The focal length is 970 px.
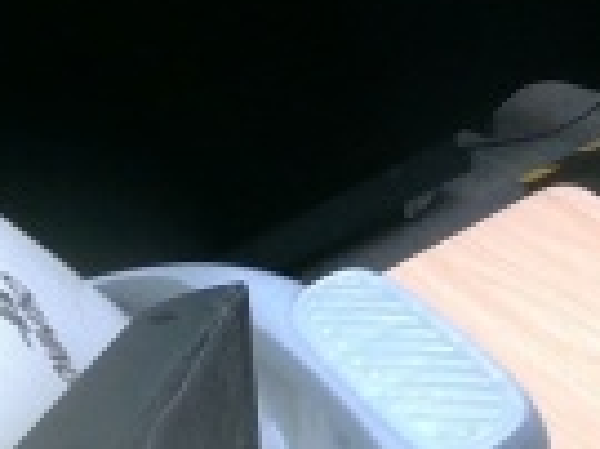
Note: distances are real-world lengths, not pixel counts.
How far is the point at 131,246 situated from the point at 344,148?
36.5 cm

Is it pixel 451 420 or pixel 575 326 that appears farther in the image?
pixel 575 326

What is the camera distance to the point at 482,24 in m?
1.568

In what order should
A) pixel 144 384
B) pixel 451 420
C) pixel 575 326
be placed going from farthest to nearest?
pixel 575 326 → pixel 451 420 → pixel 144 384

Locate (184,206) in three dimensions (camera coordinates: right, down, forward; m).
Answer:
(-0.165, -0.024, 1.497)

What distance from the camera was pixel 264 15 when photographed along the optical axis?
140.0 centimetres

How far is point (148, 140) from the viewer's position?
55.70 inches

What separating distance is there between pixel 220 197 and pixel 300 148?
14.4 cm

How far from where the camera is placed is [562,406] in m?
0.508

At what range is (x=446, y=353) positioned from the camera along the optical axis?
0.186m

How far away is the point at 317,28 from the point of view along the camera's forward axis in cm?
144.7

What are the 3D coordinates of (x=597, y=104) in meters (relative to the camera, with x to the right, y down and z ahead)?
(0.603, -0.245, 1.910)

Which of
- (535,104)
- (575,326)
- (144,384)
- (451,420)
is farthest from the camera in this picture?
(535,104)

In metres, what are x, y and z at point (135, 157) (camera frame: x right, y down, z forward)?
(-0.222, -0.091, 1.418)

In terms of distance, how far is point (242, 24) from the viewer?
1391mm

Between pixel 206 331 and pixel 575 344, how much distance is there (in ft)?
1.599

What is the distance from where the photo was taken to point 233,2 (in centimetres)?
137.1

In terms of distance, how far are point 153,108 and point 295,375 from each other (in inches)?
48.23

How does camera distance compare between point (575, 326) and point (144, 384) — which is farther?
point (575, 326)

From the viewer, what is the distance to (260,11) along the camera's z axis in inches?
54.93

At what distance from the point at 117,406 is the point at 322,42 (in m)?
1.410

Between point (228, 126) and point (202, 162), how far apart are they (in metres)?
0.066
